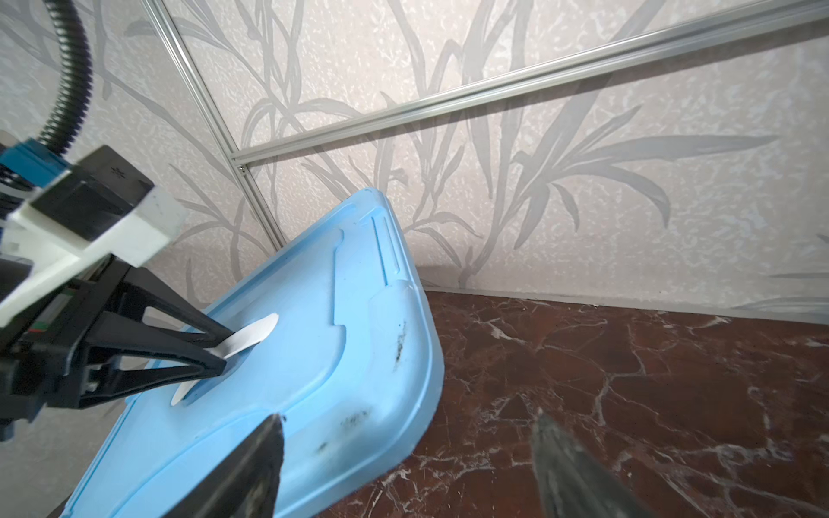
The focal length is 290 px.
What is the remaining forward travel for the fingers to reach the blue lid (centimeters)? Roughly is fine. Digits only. 5
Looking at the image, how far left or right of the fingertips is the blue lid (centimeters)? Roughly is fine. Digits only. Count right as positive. -3
